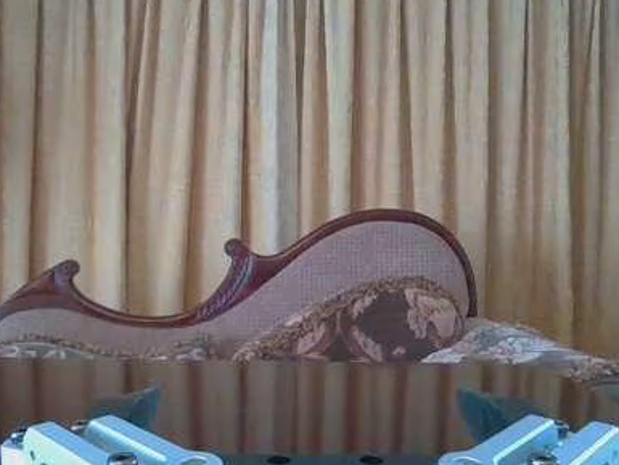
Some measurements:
whether the point at (450, 240) is farther from the viewer than the point at (163, 28)
Reply YES or NO.
Answer: NO
What is the depth value of the point at (60, 24)? Measure in metres.
Answer: 2.60m
If you stretched a string from the point at (60, 24) straight to the point at (333, 152), how long would it be? Measure in metres.
Answer: 1.26m
Between the point at (293, 288) and the point at (198, 134), what's closest to the camera?
Answer: the point at (293, 288)
